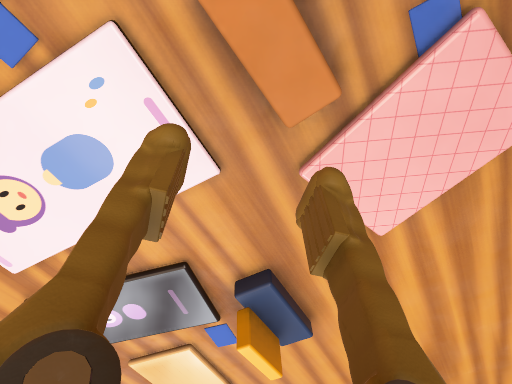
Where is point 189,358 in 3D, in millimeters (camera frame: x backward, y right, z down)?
(-479, -99, 248)

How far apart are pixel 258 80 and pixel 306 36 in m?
0.043

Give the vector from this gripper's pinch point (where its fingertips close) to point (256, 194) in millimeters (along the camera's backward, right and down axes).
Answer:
(-185, 4, 8)

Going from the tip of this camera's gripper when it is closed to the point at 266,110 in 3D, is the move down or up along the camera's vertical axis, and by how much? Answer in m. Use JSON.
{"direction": "up", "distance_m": 0.063}

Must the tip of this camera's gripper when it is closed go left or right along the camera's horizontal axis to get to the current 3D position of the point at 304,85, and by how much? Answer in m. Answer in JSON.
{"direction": "right", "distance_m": 0.039}

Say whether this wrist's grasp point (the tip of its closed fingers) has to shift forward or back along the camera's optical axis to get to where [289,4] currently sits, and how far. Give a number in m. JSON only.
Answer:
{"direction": "forward", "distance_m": 0.068}

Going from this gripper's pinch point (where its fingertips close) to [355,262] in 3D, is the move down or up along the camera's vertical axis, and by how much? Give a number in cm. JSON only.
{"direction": "down", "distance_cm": 2.7}

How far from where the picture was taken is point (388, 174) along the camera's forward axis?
29.8 cm

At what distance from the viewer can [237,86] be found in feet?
0.846

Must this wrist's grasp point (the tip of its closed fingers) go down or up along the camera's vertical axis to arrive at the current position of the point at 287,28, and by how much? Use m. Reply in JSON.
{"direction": "up", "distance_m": 0.102}

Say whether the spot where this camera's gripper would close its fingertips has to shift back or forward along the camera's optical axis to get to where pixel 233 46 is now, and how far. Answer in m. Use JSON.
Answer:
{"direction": "forward", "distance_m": 0.081}

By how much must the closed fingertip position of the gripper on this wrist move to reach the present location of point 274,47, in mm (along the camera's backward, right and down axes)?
(-82, 16, -92)

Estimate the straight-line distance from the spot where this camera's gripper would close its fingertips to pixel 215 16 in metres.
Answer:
0.130

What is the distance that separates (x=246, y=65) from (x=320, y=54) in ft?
0.170

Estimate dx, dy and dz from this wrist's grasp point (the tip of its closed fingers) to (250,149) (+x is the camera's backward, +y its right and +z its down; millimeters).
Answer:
(-156, -1, -33)

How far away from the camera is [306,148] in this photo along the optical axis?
29.3cm

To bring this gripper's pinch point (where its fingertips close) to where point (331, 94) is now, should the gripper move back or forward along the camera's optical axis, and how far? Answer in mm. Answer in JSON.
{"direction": "forward", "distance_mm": 102}

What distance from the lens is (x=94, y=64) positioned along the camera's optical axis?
0.236 m

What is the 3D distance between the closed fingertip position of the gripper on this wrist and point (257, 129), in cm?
15.3

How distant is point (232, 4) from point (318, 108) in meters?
0.093
